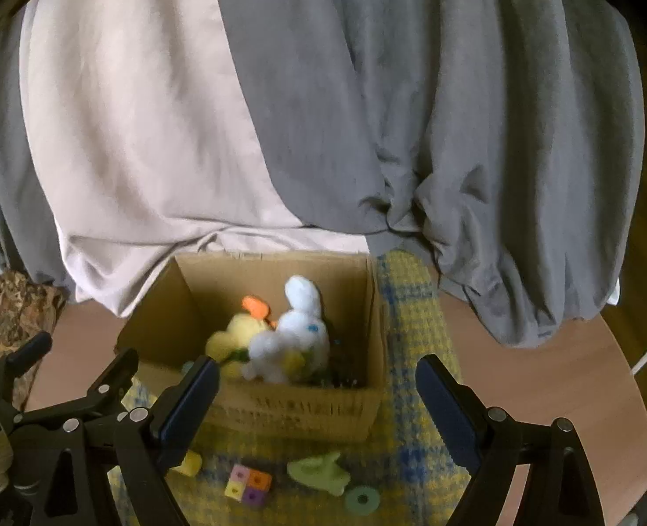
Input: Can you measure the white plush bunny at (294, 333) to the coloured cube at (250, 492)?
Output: 17.8cm
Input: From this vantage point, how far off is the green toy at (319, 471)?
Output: 19.4cm
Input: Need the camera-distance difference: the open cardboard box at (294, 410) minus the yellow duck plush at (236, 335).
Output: -11.4cm
